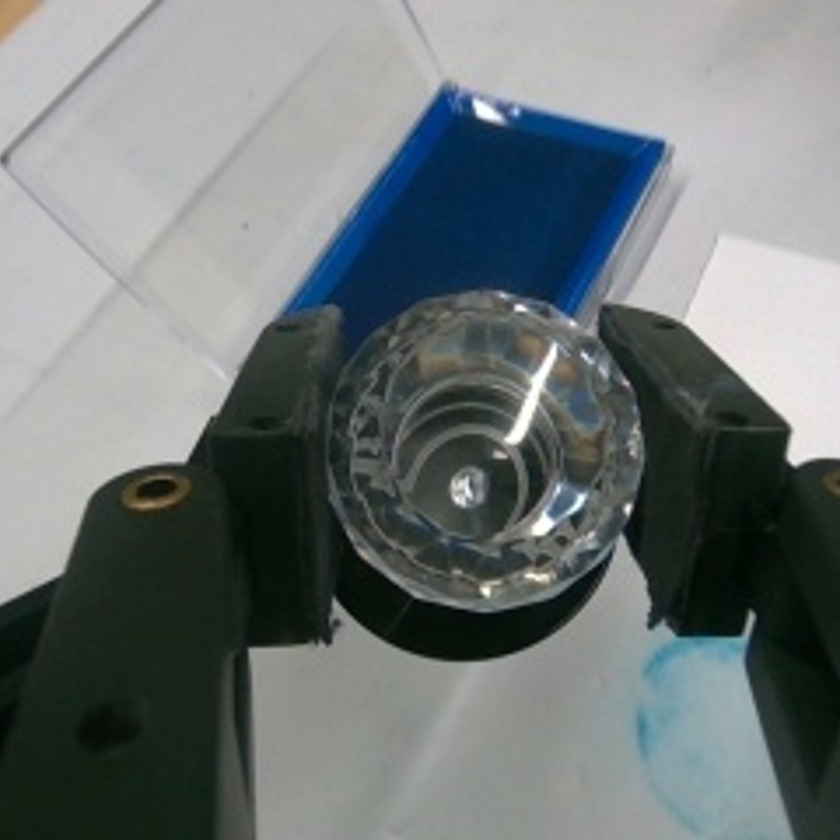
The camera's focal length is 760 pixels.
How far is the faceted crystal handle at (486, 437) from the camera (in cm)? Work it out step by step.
Actual size ≈ 3.8 cm
Edge pixels: (486, 292), (486, 610)
Size in pixels = 610 − 292 = 318 px
Depth = focal length × actual size / size in pixels = 760 × 3.8 / 318 = 9.1 cm
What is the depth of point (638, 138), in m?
0.252
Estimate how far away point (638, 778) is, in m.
0.177
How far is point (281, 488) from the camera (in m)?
0.079
